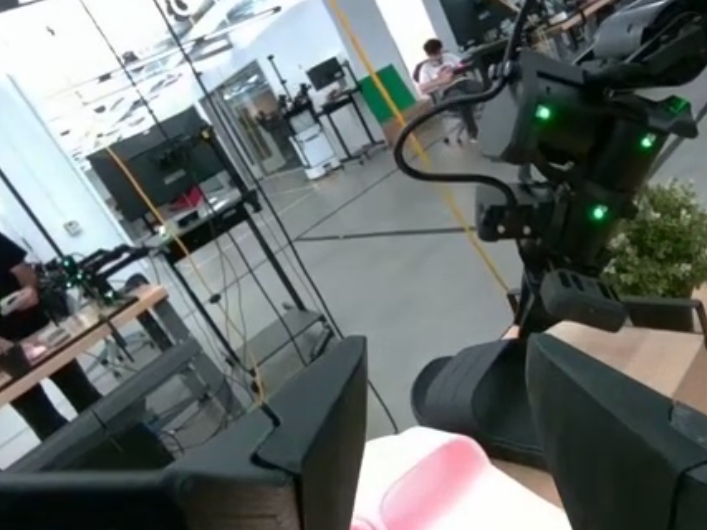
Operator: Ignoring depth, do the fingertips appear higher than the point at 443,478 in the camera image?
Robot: Yes.
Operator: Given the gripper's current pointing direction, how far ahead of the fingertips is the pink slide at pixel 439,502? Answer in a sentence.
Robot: Ignoring sideways offset, the pink slide at pixel 439,502 is ahead of the fingertips along the gripper's axis by 205 mm.
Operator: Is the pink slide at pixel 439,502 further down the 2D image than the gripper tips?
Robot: Yes.
